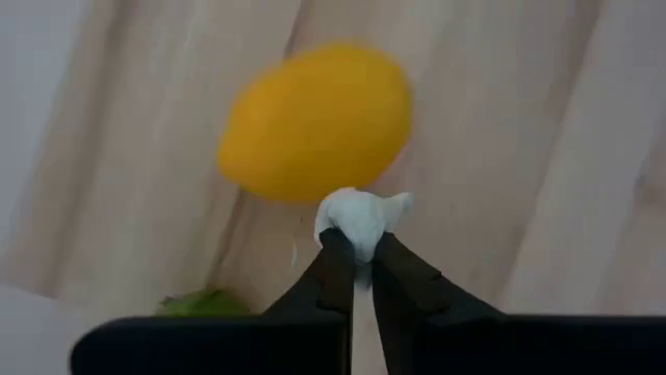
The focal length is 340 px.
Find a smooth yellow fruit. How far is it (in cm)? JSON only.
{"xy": [317, 133], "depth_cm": 11.2}
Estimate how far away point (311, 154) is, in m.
0.114
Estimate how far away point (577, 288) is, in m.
0.172
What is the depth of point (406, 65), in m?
0.166
